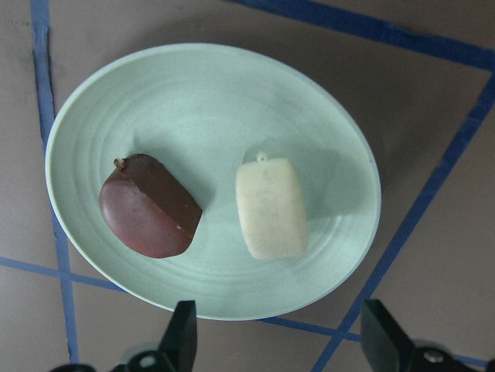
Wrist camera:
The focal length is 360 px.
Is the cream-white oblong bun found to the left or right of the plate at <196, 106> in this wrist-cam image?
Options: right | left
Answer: right
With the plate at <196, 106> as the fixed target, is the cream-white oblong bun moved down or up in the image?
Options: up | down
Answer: up
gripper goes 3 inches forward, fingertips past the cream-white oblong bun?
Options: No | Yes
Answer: Yes
